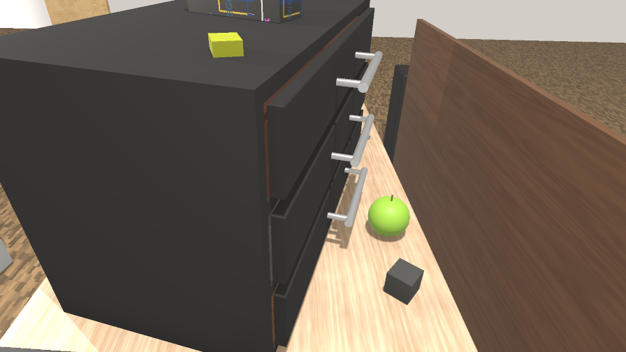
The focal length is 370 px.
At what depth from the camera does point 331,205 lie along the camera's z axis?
52.0cm

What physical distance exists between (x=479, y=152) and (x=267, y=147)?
801 millimetres

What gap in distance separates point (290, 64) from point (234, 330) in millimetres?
245

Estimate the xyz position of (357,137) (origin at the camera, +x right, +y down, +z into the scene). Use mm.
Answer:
(84, -72, 704)

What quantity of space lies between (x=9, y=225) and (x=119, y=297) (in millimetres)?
1498

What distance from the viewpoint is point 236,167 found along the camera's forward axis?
25.0 centimetres

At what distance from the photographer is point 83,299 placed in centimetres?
39.4

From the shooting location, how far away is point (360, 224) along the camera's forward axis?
0.568 m

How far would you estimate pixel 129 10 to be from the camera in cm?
43.6

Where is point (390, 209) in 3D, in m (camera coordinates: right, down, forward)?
(0.108, 0.046, 0.516)

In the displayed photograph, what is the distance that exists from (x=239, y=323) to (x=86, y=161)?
18.9 centimetres

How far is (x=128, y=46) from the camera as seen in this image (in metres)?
0.295

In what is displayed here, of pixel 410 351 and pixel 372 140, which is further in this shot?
pixel 372 140

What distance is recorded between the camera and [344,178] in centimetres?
60.8

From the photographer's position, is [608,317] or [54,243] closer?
[54,243]

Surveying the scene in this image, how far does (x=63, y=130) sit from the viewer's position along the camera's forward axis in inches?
10.79

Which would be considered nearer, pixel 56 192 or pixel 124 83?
pixel 124 83
